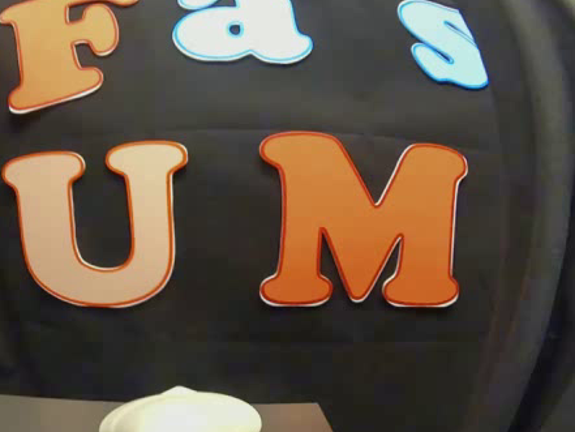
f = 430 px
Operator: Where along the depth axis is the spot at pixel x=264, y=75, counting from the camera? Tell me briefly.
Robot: Close to 730 millimeters.
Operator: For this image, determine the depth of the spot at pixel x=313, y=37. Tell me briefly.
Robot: 748 millimeters.
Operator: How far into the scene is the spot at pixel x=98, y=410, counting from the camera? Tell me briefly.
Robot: Roughly 274 millimeters from the viewpoint.
